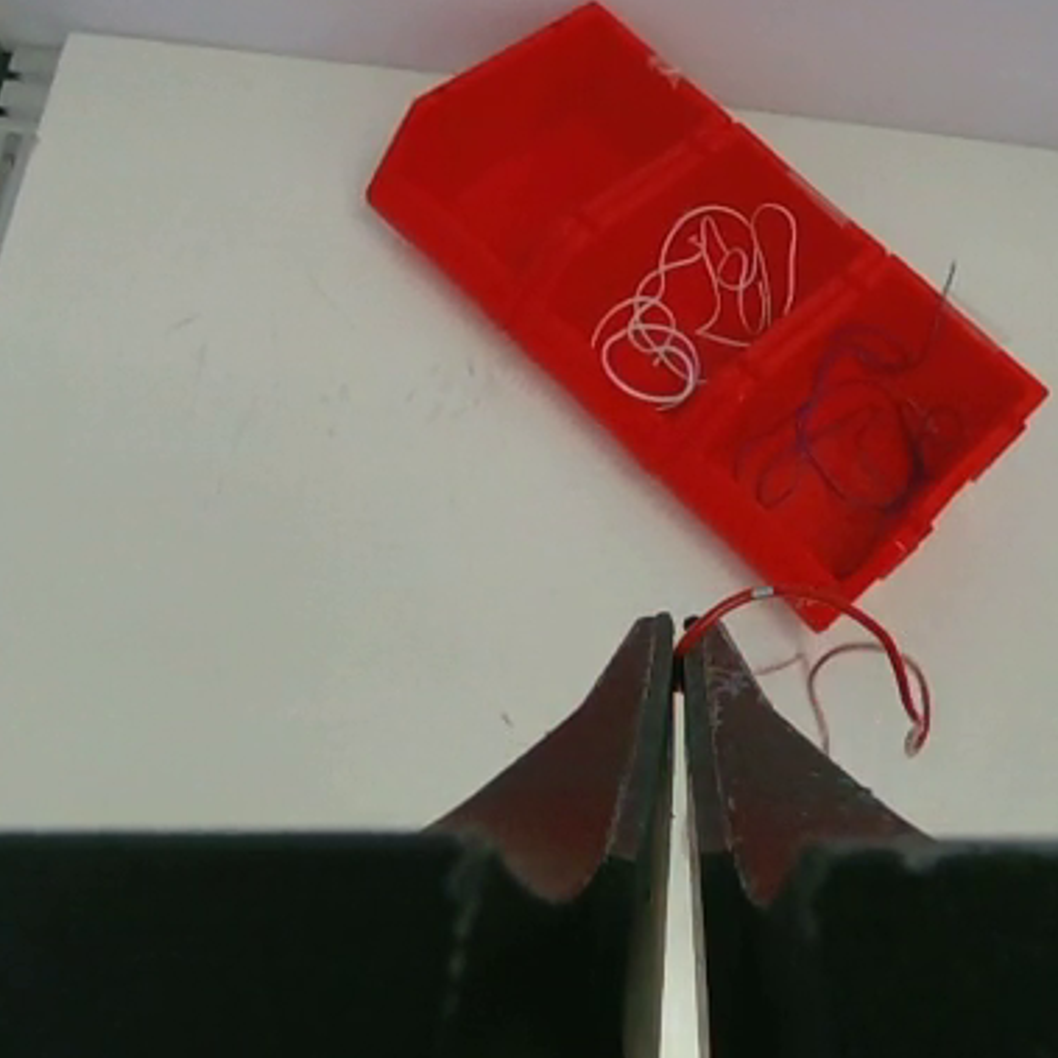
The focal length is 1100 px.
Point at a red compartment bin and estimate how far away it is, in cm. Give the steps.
Position in the image: (774, 364)
Edges: (469, 71), (936, 515)
Size in pixels = sqrt((936 - 469)^2 + (515 - 71)^2) = 644 px
Physical size: about 36.1 cm
Distance from the camera = focal length * physical size / size in pixels = 1100 * 36.1 / 644 = 61.7 cm
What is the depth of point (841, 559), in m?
0.614
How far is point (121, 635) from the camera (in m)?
0.531
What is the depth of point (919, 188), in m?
0.751
